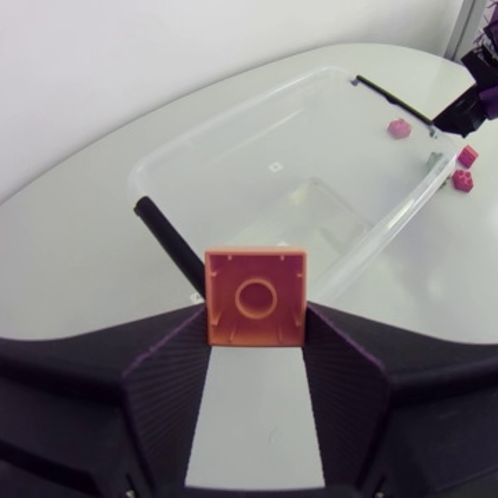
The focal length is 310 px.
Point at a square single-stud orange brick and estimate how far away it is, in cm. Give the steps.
Position in the image: (255, 275)
Endpoints: (206, 297), (305, 297)
Apparent size = 305 - 206 = 99 px
Real size: about 3.2 cm
Distance from the camera = focal length * real size / apparent size = 310 * 3.2 / 99 = 10.0 cm
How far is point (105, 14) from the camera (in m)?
0.377
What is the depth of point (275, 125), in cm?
34.0
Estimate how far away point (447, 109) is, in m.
0.349
